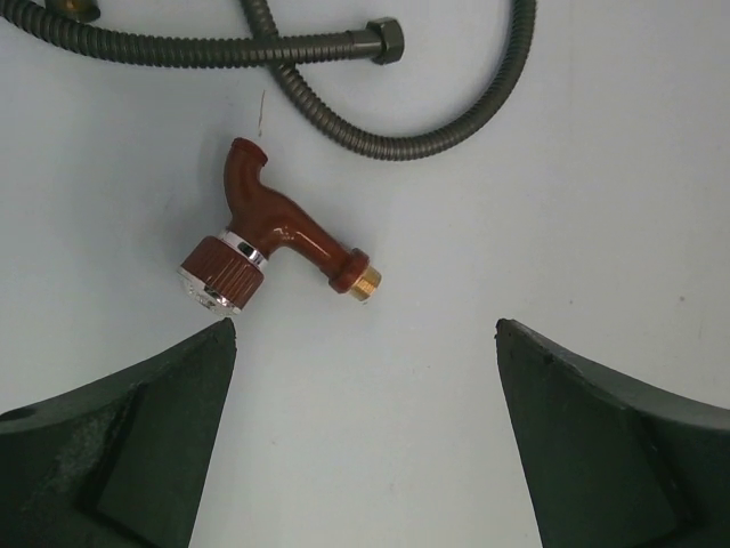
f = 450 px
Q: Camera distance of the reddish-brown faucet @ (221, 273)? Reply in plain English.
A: Depth: 21.7cm.
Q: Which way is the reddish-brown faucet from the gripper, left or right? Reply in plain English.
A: I'm going with left.
